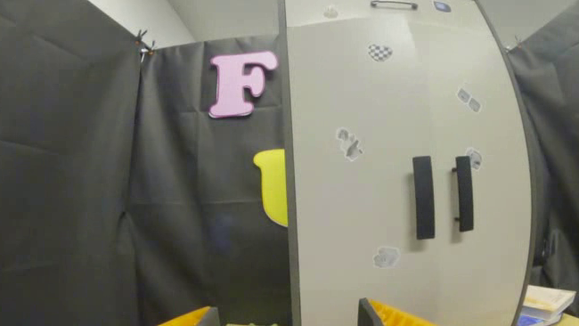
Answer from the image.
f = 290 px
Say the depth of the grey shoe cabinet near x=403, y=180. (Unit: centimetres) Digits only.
23.6
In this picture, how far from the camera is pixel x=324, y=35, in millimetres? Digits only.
262
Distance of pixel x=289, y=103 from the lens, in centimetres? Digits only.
25.5
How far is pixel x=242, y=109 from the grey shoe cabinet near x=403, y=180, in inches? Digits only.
13.8
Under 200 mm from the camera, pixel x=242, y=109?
No
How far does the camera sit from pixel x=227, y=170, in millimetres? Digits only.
500
